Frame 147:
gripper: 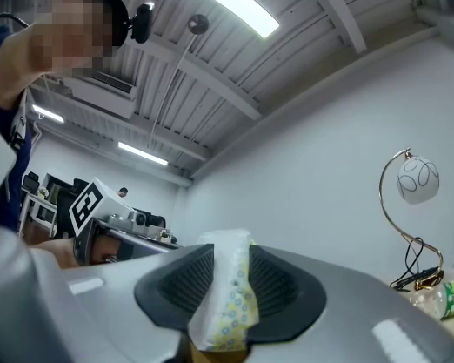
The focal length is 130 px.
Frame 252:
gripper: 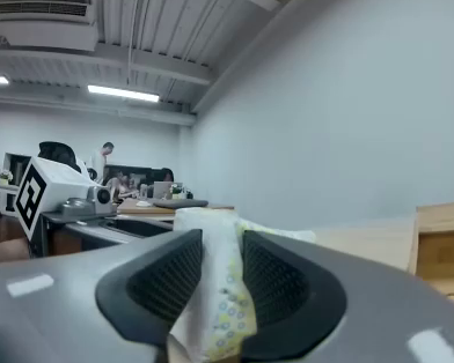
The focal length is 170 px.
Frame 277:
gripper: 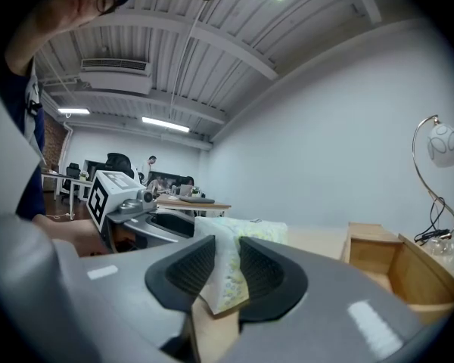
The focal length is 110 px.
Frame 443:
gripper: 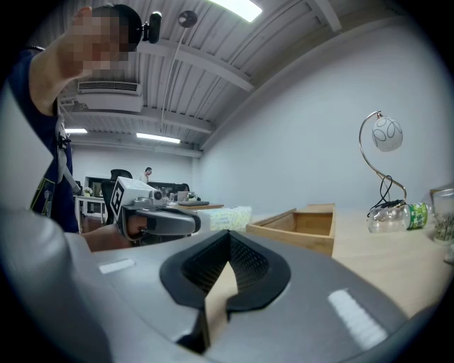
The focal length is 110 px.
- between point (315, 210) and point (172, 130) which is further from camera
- point (172, 130)
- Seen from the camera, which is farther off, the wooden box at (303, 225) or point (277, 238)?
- the wooden box at (303, 225)
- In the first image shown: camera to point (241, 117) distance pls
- 2.30 m
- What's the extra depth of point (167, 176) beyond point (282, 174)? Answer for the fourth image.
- 2.43 m
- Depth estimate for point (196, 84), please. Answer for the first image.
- 1.79 m
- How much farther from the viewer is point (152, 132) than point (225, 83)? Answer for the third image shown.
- 1.25 m
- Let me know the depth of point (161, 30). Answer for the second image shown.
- 1.75 m
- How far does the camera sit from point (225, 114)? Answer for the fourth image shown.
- 2.31 m
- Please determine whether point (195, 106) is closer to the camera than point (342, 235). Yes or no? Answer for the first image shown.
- no
